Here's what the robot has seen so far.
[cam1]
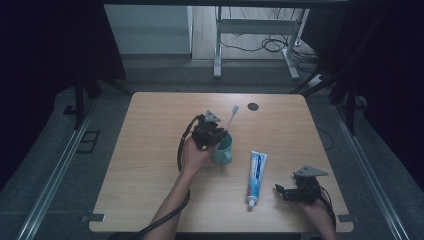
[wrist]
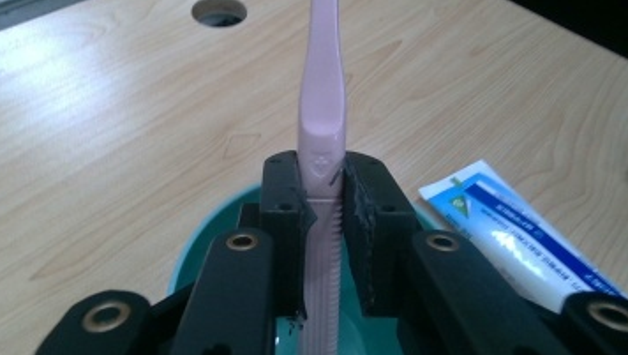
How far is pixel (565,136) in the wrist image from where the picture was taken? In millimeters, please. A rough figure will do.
Approximately 304 millimetres.
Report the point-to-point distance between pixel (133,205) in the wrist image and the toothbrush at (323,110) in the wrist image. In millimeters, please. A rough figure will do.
Approximately 173 millimetres.
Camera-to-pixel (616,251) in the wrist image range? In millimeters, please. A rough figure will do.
Approximately 248 millimetres.
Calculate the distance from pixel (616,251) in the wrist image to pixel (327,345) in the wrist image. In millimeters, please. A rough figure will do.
Approximately 233 millimetres.
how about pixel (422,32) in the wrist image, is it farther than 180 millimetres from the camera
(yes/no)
Yes.
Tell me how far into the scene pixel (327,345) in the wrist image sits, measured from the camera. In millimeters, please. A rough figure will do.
Approximately 109 millimetres.
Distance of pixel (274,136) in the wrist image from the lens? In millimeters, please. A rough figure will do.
Approximately 266 millimetres.
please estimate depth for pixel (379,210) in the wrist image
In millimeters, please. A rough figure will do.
Approximately 79 millimetres.
